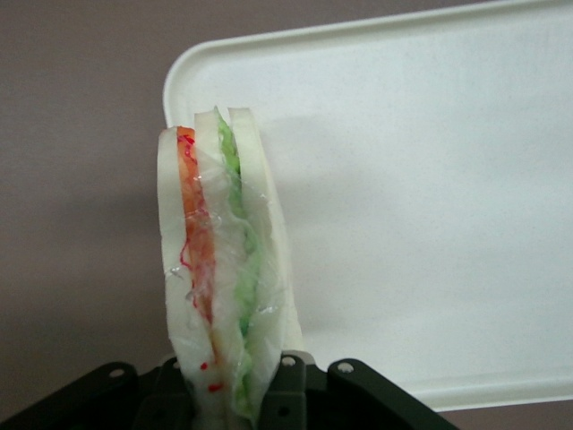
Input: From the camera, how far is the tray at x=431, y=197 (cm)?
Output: The estimated depth of the tray at x=431, y=197 from the camera is 23 cm.
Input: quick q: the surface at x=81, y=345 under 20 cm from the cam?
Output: No.
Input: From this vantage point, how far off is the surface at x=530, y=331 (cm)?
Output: The photo places the surface at x=530, y=331 at a depth of 25 cm.
